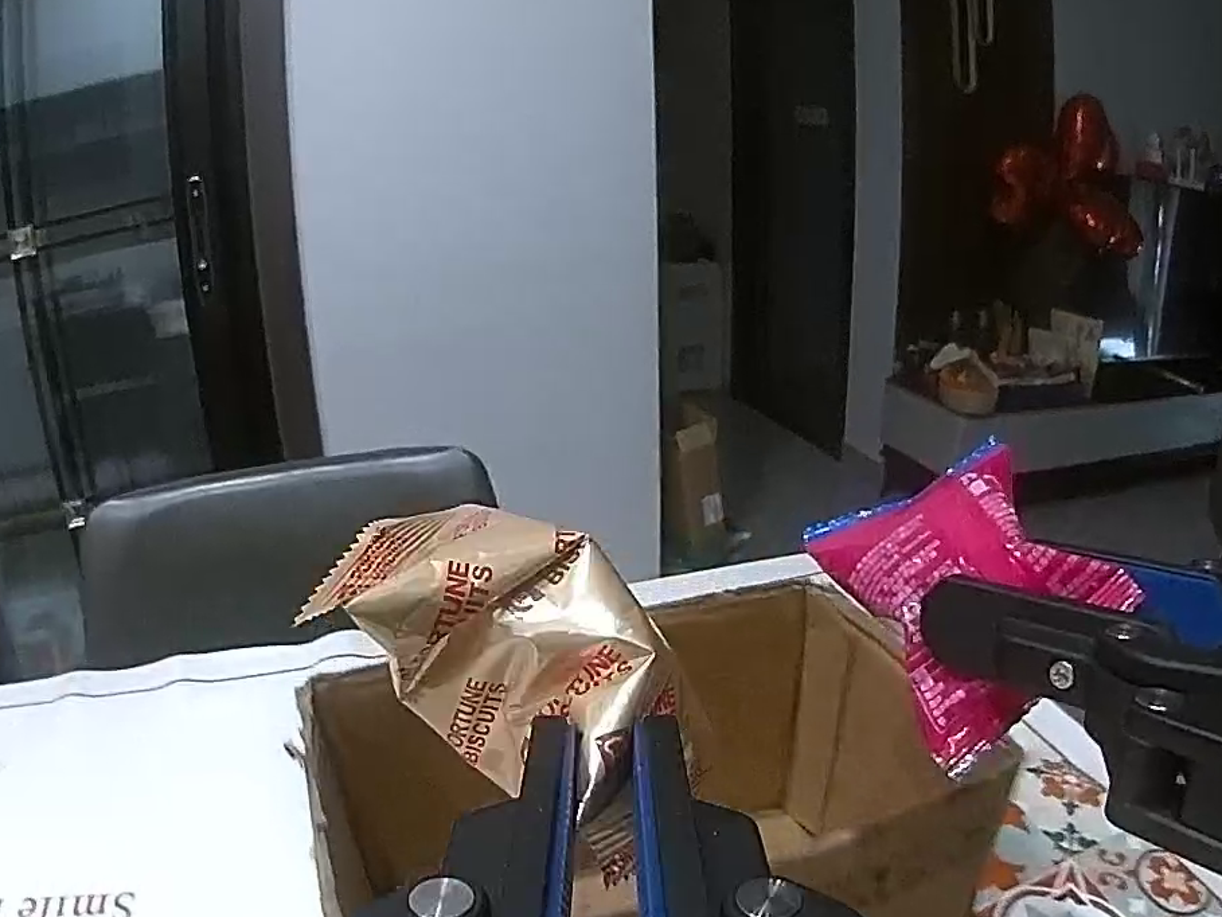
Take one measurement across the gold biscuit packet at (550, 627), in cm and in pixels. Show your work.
Actual size ≈ 4.6 cm
Opposite edges: (452, 747), (606, 560)
Size in the image = √((606 − 452)² + (747 − 560)²) = 242 px
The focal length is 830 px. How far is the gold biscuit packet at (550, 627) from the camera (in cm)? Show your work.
Distance = focal length × actual size / size in the image = 830 × 4.6 / 242 = 15.8 cm
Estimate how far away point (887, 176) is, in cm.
231.1
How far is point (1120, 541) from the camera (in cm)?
221.9
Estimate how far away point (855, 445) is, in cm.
282.2
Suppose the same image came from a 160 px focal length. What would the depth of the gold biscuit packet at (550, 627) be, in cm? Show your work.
Distance = focal length × actual size / size in the image = 160 × 4.6 / 242 = 3.0 cm
